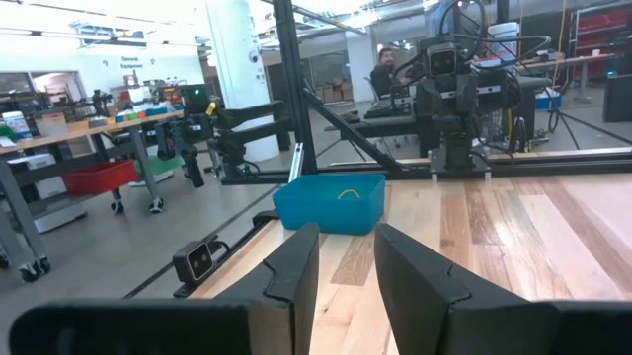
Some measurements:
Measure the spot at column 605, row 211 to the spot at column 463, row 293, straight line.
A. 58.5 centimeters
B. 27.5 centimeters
A
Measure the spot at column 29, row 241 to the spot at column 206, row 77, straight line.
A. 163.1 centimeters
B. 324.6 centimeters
B
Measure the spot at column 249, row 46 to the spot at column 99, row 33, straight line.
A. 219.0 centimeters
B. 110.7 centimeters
A
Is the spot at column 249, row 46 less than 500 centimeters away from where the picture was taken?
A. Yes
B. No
A
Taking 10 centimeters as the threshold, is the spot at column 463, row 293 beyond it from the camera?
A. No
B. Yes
A
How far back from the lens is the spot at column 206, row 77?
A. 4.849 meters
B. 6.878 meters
A
